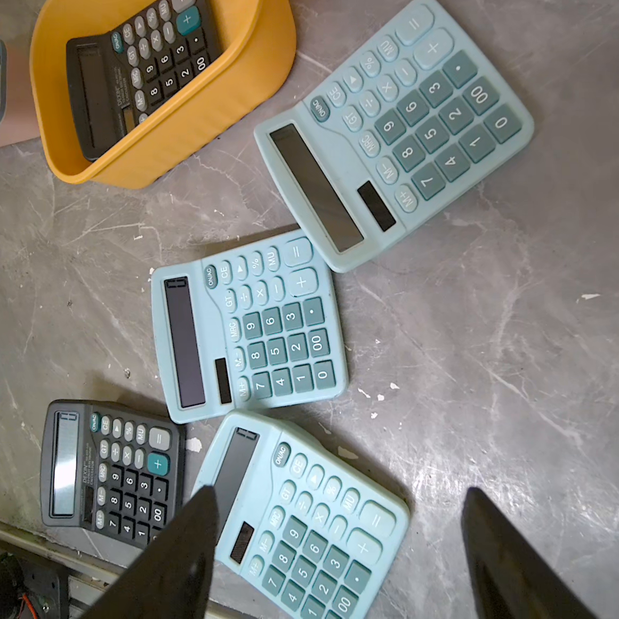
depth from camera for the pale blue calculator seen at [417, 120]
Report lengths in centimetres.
Its depth is about 24 centimetres.
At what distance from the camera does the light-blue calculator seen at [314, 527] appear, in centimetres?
I'd estimate 26 centimetres.
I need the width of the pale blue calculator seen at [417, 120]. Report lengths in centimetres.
The pale blue calculator seen at [417, 120]: about 15 centimetres.
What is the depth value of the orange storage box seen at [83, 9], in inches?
The depth is 13 inches.
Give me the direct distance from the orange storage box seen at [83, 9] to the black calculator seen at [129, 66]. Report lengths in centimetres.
About 6 centimetres, straight-line.
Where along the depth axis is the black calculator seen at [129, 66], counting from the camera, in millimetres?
336 millimetres from the camera.
